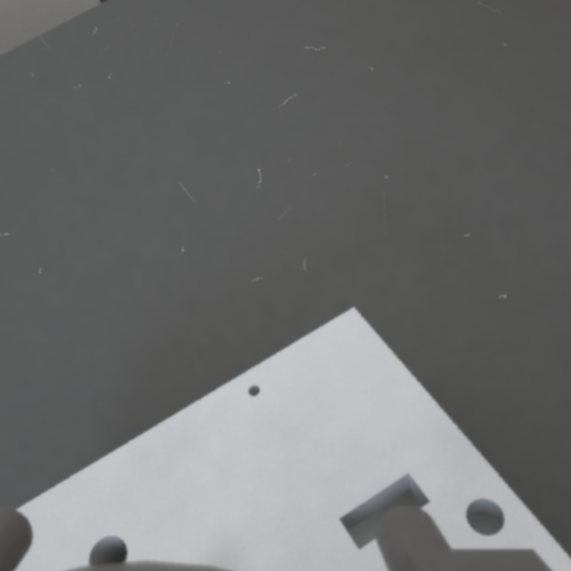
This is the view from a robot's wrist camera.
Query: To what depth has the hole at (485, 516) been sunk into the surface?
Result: About 1.2 centimetres
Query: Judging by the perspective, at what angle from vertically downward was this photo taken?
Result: About 38 deg
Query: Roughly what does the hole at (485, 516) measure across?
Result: About 1.1 centimetres
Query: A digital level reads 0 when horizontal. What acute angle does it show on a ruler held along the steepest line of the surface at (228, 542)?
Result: About 0 deg
